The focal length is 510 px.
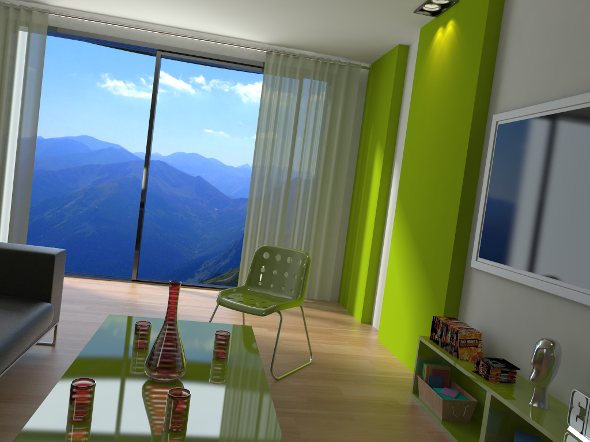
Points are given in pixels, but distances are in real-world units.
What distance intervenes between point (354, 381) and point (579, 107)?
2.04 metres

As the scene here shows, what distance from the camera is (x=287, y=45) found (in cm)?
523

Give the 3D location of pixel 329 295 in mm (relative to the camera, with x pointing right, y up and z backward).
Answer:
(380, -813, -5565)

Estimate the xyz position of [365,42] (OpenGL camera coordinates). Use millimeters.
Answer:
(662, 1677, -4789)

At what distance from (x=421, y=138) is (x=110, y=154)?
28.3ft

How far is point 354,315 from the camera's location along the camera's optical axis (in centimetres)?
510

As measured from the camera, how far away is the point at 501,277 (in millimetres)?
2805

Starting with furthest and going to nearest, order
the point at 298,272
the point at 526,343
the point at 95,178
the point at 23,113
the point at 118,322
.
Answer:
the point at 95,178, the point at 23,113, the point at 298,272, the point at 118,322, the point at 526,343

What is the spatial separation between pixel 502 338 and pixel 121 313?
2.90 meters

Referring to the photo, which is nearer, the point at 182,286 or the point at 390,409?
the point at 390,409

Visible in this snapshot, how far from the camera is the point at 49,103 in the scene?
1030 centimetres

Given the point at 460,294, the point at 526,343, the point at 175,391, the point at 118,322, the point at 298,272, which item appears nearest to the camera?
the point at 175,391

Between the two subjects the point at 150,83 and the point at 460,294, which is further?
the point at 150,83

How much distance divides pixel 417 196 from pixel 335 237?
1762 mm

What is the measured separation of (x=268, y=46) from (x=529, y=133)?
132 inches

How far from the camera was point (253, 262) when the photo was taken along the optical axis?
12.1 ft

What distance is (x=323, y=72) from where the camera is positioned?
5424mm

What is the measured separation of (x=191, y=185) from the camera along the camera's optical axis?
11459 mm

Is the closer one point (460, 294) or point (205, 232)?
point (460, 294)

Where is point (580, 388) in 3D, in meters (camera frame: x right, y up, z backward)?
(1.22, -0.72, -2.19)

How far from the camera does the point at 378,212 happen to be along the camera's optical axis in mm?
4810

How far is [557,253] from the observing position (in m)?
2.38

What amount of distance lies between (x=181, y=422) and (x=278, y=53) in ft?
14.3
